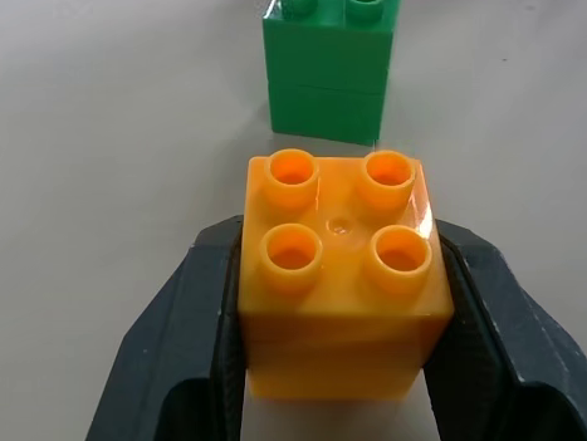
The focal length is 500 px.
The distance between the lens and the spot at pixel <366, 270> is 7.4 centimeters.
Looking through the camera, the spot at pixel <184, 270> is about 7.5 centimeters away.
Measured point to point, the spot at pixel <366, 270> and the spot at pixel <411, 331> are 1.1 centimeters apart.
